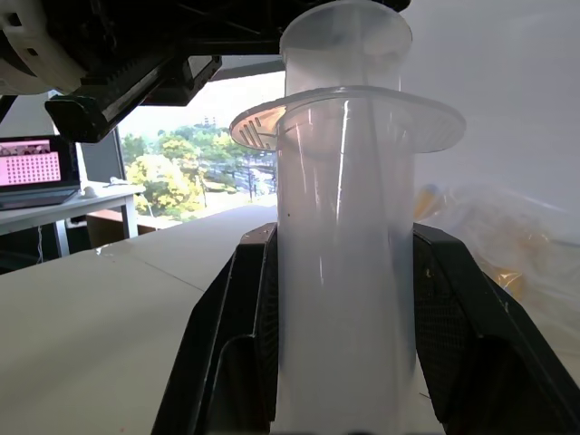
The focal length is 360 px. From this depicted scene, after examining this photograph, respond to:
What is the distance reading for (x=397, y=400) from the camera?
76mm

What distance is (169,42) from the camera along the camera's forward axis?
0.119 metres

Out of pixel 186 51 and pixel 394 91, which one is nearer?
pixel 394 91

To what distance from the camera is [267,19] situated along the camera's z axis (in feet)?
0.348

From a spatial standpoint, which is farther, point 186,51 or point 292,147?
point 186,51

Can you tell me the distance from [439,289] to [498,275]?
323 mm

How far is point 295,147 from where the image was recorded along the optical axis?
8.5 centimetres

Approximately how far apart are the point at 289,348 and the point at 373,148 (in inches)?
1.91

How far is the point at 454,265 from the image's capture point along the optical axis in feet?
0.222

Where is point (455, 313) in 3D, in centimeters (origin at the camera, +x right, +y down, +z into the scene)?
(2.9, 1.7, 6.1)

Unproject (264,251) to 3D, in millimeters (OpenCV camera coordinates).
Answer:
(-5, 7, 78)

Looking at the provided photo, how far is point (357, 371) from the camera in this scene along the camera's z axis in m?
0.076

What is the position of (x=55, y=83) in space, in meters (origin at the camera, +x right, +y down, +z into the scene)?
(-0.091, -0.053, 0.140)

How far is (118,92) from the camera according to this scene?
0.107 metres

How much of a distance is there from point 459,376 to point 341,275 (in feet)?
0.092

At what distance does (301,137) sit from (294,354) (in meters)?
0.050

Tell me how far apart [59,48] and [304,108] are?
104mm

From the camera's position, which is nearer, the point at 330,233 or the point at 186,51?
the point at 330,233

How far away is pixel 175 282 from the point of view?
462 millimetres

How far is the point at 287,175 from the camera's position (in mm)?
85
